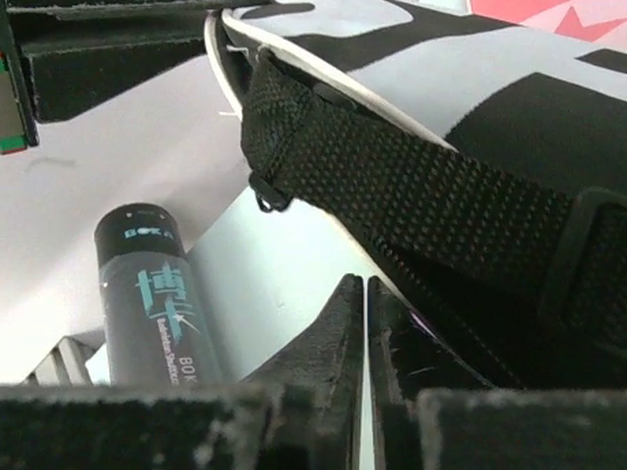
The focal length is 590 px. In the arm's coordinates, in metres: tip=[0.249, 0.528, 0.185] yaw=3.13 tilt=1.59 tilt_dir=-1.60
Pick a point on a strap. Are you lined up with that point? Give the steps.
Strap: at (597, 258)
Where the gripper would land if lowered vertically: (363, 290)
Error right in the picture ≈ 0.058 m
Error up in the picture ≈ -0.026 m, after correcting for the viewing angle (in raw pixels, the point is above the landing spot)
Picture right, in the arm's axes = (cos(yaw), sin(yaw)) = (cos(3.13), sin(3.13)) = (-1.000, 0.012)
Picture up, in the arm's axes = (-sin(yaw), cos(yaw)) = (-0.012, -1.000)
Move = error right · picture right + error up · picture up = 0.058 · (-1.000, 0.012) + (-0.026) · (-0.012, -1.000) = (-0.058, 0.027) m
Target = tip + move = (0.249, 0.528) + (-0.058, 0.027) = (0.191, 0.555) m
Distance to move = √((-0.058)² + 0.027²) = 0.064 m
Lined up (within 0.02 m)? 0.064 ≥ 0.02, so no
